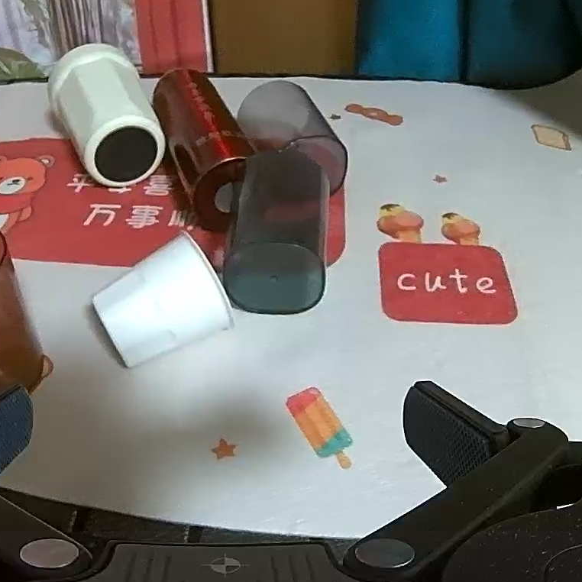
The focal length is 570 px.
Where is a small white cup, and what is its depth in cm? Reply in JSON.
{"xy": [166, 303], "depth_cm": 30.7}
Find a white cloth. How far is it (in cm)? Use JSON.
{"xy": [513, 177], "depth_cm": 45.2}
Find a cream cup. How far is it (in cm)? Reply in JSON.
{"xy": [105, 120], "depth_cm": 43.6}
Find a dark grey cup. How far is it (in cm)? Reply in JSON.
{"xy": [276, 238], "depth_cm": 32.2}
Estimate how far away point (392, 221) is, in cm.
41.9
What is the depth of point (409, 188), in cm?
44.8
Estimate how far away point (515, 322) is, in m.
0.33
